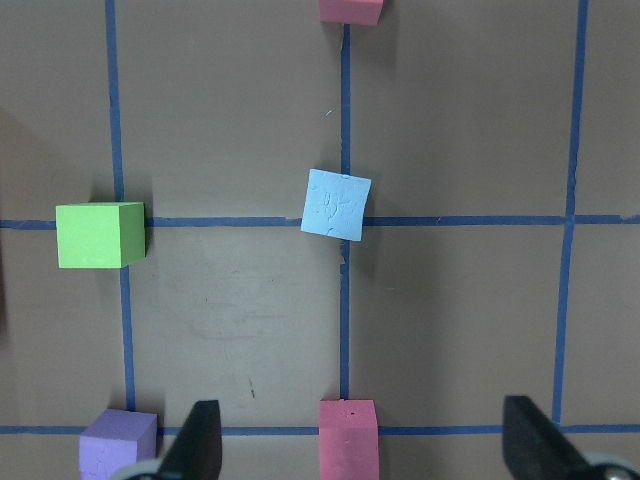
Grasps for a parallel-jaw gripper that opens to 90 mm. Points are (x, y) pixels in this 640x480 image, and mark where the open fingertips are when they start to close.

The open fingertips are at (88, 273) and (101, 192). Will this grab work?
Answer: Yes

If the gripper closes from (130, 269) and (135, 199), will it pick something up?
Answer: Yes

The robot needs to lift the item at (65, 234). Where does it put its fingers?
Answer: [[95, 274], [101, 192]]

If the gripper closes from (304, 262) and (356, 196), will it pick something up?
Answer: No

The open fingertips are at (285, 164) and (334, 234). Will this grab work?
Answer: No

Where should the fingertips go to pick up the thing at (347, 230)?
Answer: [[296, 197], [372, 211]]

